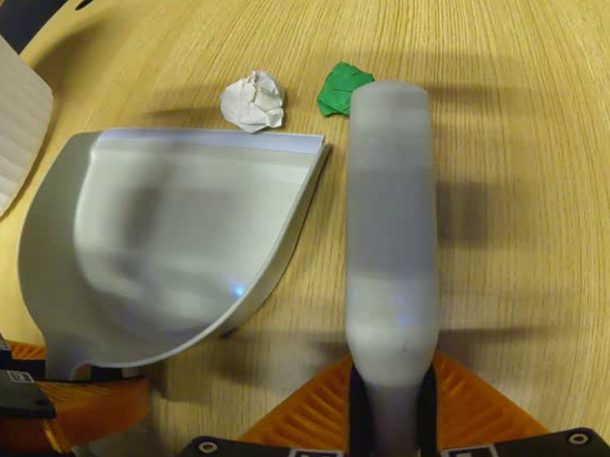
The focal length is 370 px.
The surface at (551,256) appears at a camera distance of 153 millimetres.
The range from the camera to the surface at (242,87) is 199 millimetres.
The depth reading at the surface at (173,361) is 195 millimetres.
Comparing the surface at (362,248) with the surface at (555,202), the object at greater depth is the surface at (555,202).
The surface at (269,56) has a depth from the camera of 236 millimetres.
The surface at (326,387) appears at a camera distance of 120 millimetres.
